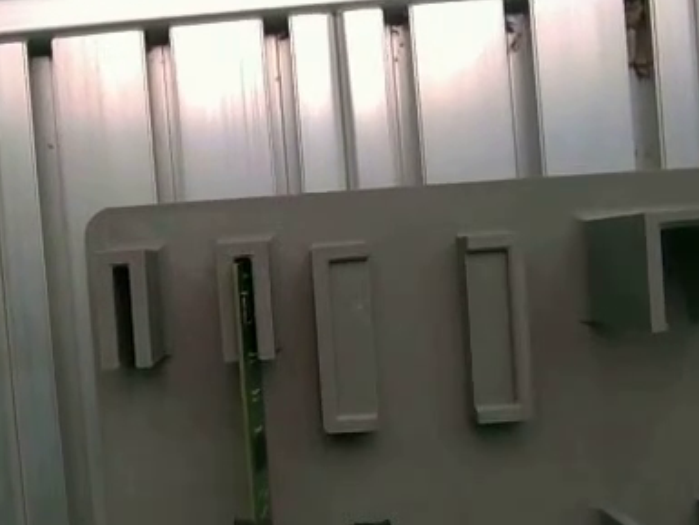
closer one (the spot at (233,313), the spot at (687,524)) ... spot at (233,313)
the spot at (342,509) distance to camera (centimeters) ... 23
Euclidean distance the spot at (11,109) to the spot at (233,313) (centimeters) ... 11
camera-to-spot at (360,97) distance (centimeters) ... 24
